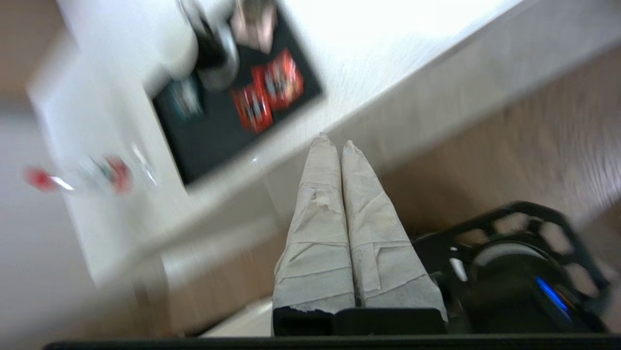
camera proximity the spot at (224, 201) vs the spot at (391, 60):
The spot at (391, 60)
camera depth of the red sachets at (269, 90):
50.9 centimeters
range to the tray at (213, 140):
57.9 centimeters
